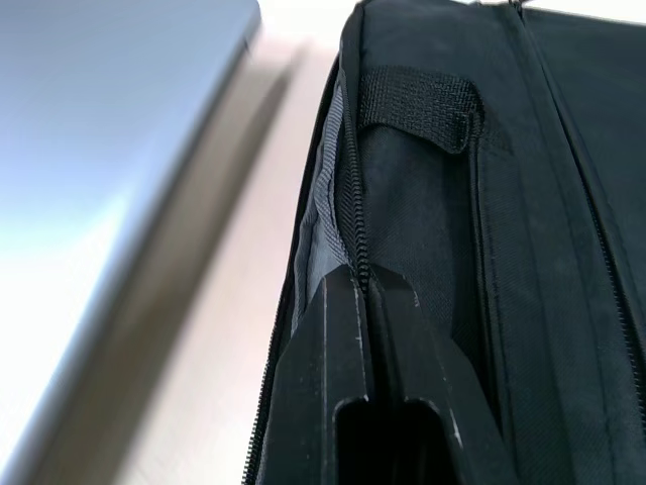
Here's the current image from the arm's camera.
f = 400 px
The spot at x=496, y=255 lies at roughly 11 centimetres from the camera.
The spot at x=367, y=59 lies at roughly 16 centimetres from the camera.
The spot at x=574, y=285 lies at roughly 11 centimetres from the camera.
